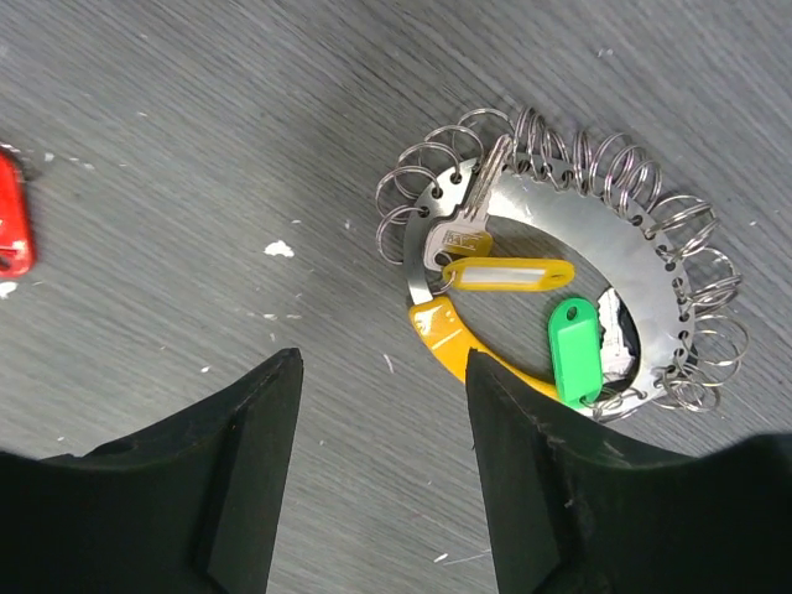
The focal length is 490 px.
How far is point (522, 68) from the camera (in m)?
0.158
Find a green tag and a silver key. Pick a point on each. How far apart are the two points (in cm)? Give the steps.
Green tag: pixel (573, 327), depth ≈ 19.4 cm
Silver key: pixel (616, 359), depth ≈ 20.5 cm
Gap across the image ≈ 2.7 cm
Depth gap = 20.5 − 19.4 = 1.1 cm
Straight-line distance = √(gap across the image² + depth gap²) = √(2.7² + 1.1²) = 2.9 cm
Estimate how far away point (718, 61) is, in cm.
15.9
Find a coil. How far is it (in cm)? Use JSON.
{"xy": [614, 172], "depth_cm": 17.3}
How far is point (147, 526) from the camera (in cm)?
5.8
